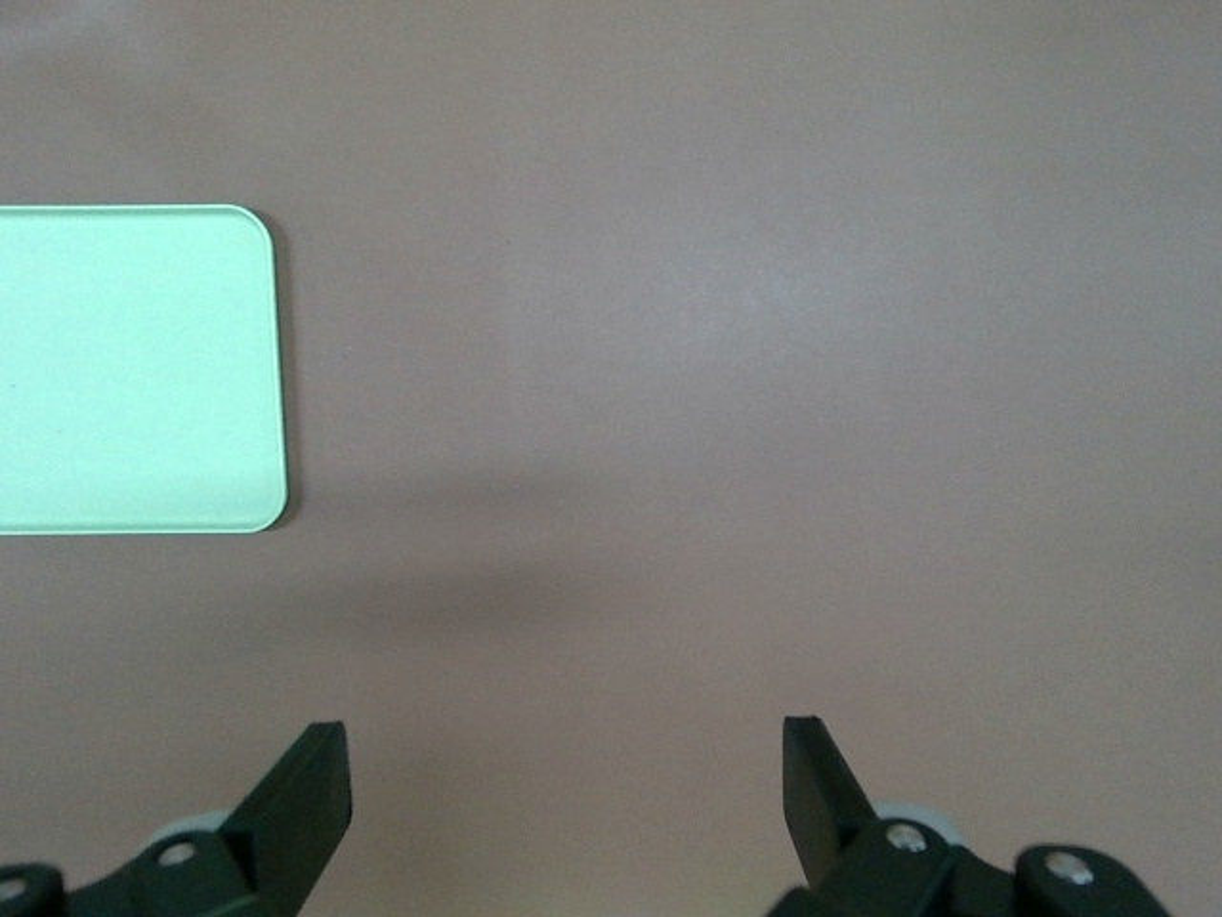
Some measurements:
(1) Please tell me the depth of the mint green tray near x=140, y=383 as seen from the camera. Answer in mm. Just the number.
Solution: 603
